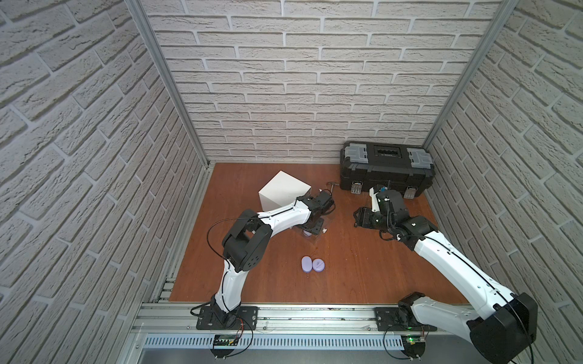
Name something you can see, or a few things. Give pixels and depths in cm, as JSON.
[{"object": "black plastic toolbox", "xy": [367, 166], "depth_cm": 98.1}]
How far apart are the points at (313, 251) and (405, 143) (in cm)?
74.2
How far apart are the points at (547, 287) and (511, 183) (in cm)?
29.8
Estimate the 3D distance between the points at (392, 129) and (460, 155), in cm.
31.9
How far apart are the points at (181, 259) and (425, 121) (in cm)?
125.2
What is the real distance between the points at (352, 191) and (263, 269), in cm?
54.0
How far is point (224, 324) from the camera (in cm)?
65.9
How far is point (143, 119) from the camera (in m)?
0.77
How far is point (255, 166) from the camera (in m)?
1.20
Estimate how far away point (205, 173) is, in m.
1.22
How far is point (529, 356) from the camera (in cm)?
65.3
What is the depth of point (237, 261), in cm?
52.0
